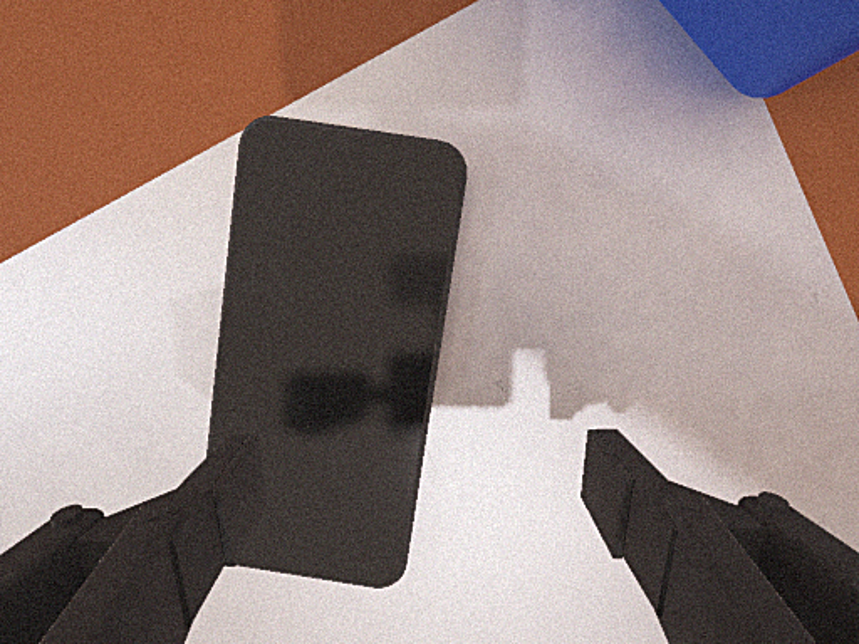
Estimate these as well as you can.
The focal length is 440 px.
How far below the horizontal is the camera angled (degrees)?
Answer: 84°
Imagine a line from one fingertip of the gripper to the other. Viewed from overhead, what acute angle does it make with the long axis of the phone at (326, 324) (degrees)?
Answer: 81°
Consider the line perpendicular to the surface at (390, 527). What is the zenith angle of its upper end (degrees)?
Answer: 0°
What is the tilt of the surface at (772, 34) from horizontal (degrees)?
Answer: 90°
